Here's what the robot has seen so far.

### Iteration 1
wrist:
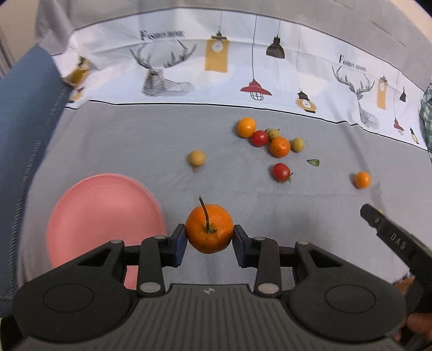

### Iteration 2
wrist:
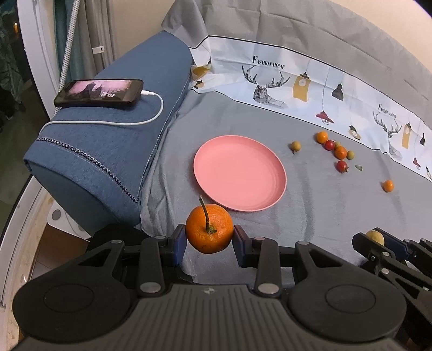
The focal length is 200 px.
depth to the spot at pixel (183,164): 41 cm
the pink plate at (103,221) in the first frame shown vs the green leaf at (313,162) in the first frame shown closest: The pink plate
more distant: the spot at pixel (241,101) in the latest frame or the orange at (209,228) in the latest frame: The spot at pixel (241,101) in the latest frame
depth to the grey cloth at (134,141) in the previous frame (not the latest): 36 cm
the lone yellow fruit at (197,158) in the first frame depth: 34 cm
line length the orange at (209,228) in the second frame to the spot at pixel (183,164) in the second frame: 30 cm
